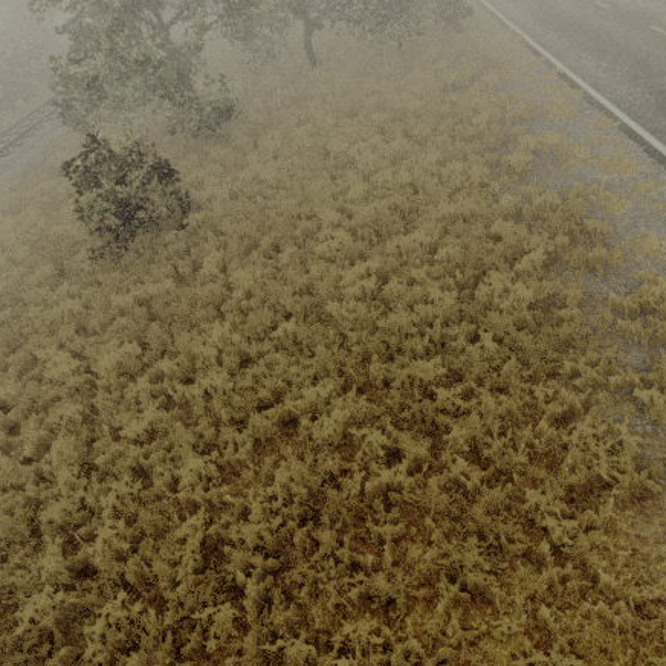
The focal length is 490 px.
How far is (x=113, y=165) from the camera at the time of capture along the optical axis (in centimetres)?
1133

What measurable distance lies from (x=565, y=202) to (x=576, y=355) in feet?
12.7

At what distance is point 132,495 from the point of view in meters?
7.53

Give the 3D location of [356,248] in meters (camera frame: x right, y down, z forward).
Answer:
(0.52, -1.89, 10.61)

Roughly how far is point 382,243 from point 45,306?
7928mm

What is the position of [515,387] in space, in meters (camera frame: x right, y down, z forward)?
(2.77, 0.79, 7.49)

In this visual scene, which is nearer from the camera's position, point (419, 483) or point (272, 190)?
point (419, 483)

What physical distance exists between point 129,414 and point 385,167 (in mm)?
8898

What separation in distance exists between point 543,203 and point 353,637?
8.45 m

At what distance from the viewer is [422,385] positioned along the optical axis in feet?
25.1

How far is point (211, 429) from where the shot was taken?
25.5 feet

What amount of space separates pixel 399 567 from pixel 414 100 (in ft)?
48.6

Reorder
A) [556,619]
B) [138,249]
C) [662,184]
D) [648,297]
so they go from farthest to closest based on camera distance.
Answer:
[138,249] > [662,184] > [648,297] > [556,619]

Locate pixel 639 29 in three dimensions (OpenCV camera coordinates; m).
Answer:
(10.83, -10.75, 16.45)

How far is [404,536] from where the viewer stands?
6267 mm

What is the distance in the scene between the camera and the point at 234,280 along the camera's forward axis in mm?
10454

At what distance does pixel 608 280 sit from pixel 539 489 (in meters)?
4.38

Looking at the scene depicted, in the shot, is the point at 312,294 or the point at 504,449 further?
the point at 312,294

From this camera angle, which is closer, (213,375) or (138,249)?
(213,375)

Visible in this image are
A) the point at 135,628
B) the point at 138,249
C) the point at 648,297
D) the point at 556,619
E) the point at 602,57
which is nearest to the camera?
the point at 556,619

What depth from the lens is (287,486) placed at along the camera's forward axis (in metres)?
6.57

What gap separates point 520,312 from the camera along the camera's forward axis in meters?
8.35

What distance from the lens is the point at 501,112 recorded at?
47.3ft
